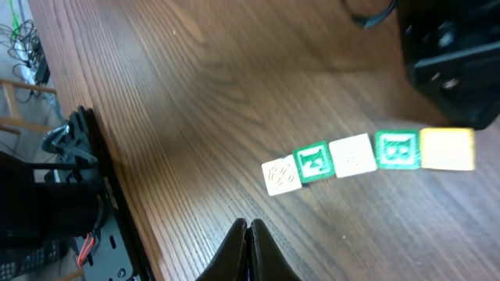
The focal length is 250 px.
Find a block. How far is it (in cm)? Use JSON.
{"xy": [351, 151], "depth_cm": 20.3}
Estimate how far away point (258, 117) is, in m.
0.27
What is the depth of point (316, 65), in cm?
25.8
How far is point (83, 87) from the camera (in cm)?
40.8
